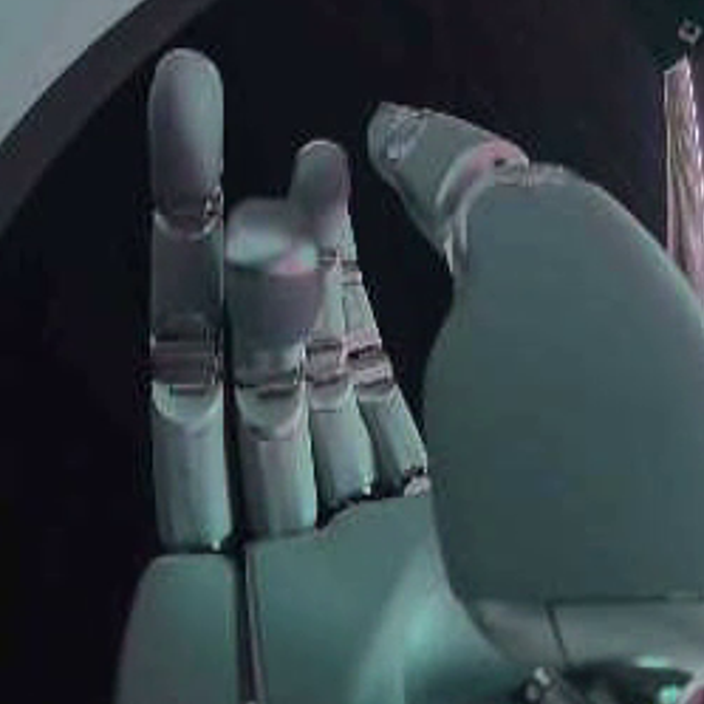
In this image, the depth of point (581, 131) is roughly one hundred three centimetres.
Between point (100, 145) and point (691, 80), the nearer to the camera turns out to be point (100, 145).
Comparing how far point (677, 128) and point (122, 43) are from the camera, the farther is point (677, 128).
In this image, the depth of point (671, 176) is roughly one hundred forty-two centimetres.
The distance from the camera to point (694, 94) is one hundred thirty-seven centimetres.
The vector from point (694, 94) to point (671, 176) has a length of fifty-five centimetres.
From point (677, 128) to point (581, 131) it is one hundred seventeen centimetres.
